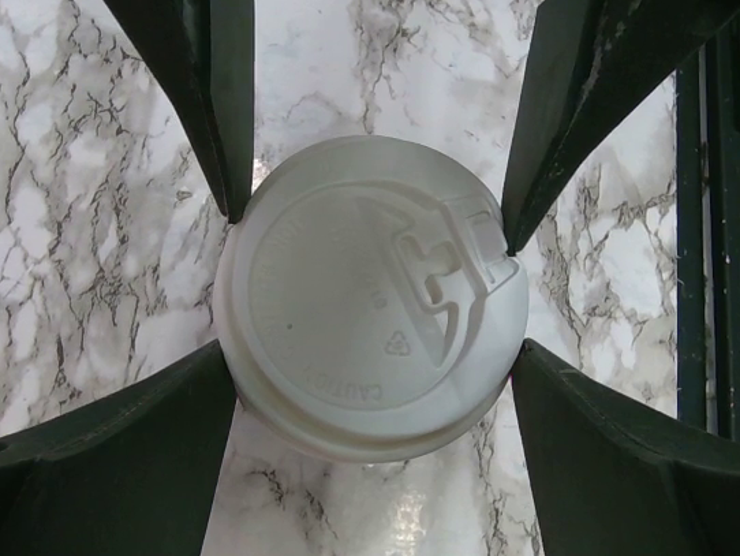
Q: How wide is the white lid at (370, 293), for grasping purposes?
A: Maybe 7.7 cm.
